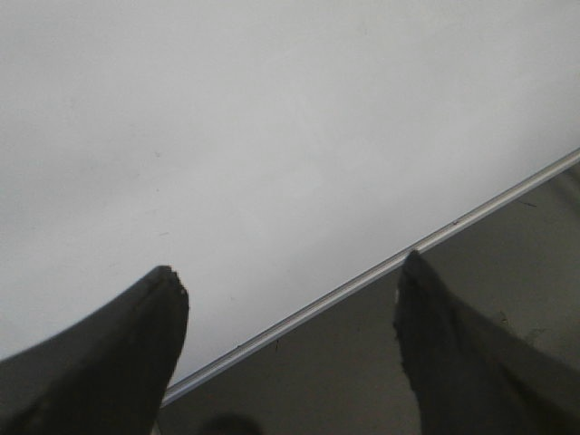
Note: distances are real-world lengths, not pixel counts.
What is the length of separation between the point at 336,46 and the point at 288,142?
0.09m

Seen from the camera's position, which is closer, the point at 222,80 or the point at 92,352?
the point at 92,352

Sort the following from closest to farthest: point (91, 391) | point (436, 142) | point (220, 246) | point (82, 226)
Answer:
point (91, 391), point (82, 226), point (220, 246), point (436, 142)

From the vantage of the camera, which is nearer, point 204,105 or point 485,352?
point 485,352

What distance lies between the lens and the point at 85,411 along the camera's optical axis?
2.84 inches

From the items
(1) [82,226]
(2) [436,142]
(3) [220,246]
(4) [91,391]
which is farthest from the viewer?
(2) [436,142]

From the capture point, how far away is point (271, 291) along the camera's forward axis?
0.44m

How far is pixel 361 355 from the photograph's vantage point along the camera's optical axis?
1.10 meters

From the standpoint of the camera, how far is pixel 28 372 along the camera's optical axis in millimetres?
68

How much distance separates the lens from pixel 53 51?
285 millimetres

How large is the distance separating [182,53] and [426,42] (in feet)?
0.67

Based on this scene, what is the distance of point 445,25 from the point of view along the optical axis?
379 millimetres

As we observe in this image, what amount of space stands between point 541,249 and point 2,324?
3.905ft

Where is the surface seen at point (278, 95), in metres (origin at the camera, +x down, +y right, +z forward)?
(-0.081, -0.010, 0.354)

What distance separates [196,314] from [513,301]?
0.95m

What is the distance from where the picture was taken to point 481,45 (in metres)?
0.40

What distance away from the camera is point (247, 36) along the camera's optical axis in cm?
32.6

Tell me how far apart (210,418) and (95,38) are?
3.355ft

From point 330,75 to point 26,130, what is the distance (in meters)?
0.22

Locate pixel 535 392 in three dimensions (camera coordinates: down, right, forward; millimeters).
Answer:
(29, 36, 66)

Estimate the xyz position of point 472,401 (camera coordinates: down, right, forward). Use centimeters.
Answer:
(3.6, 3.2, 7.9)

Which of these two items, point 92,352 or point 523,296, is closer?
point 92,352

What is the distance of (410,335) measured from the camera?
108 millimetres
